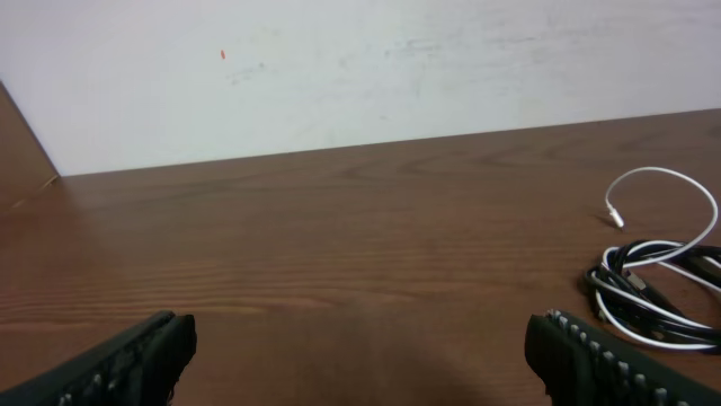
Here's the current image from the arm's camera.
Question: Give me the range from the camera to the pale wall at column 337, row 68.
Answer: roughly 55.4cm

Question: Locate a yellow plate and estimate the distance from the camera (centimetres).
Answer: not in this picture

